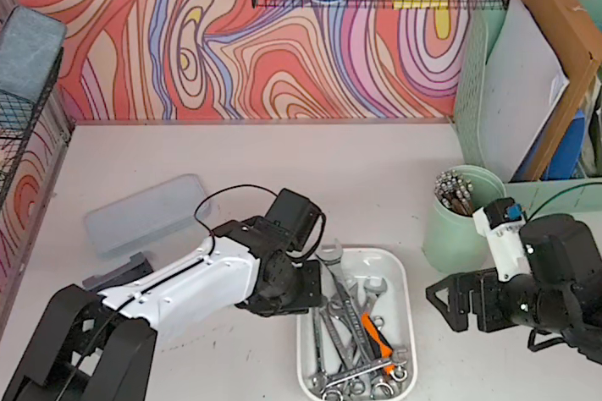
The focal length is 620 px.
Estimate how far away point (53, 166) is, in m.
1.21
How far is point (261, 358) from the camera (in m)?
0.92
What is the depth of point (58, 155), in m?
1.23
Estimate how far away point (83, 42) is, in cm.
112.3
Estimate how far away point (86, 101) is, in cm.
121.9
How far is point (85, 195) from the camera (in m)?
1.12
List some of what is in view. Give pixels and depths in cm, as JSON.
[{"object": "blue folder", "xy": [565, 158], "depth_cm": 102.0}, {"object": "grey blue sponge", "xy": [24, 65], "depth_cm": 82.7}, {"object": "orange brown folder", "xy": [581, 46], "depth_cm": 85.5}]
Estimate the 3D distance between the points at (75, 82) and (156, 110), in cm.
15.6
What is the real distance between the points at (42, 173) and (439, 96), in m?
0.78
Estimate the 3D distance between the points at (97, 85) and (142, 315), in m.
0.81
